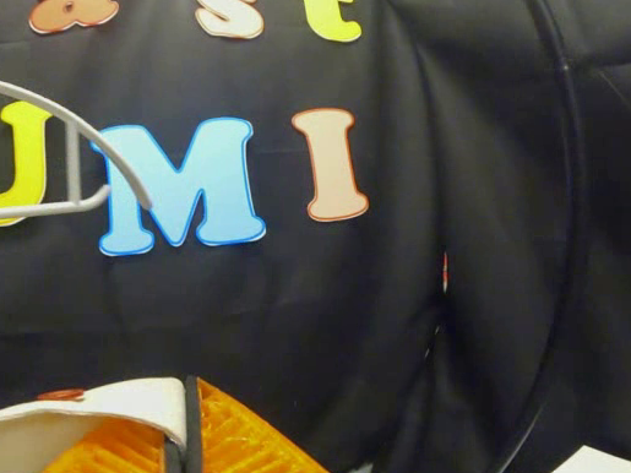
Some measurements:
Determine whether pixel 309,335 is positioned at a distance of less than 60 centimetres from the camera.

No.

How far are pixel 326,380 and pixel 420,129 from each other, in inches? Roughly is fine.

31 inches.

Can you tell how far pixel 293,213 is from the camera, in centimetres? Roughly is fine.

89 centimetres.

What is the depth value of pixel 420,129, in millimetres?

1016 millimetres.

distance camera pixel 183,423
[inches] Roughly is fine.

4 inches.

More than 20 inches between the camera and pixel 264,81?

Yes.

